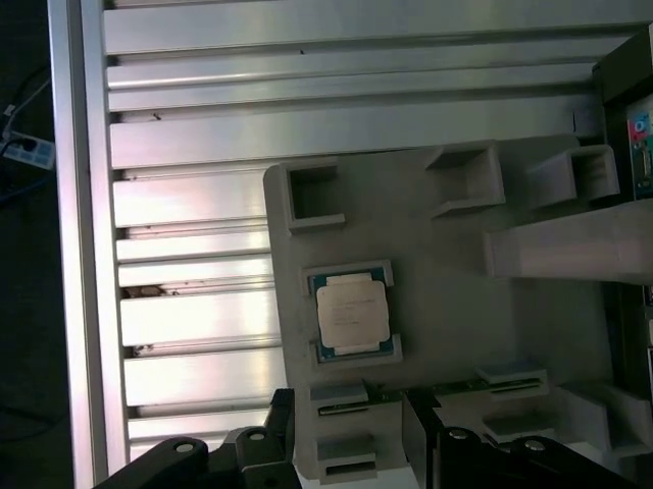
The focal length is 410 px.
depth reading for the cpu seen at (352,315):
250 millimetres.
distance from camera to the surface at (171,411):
268 millimetres.
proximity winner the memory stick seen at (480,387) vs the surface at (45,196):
The memory stick seen at (480,387).
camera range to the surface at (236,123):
274 millimetres.
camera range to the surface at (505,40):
282 millimetres.
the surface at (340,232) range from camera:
266 millimetres.
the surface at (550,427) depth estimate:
247 millimetres.
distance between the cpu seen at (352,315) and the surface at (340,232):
55 millimetres.
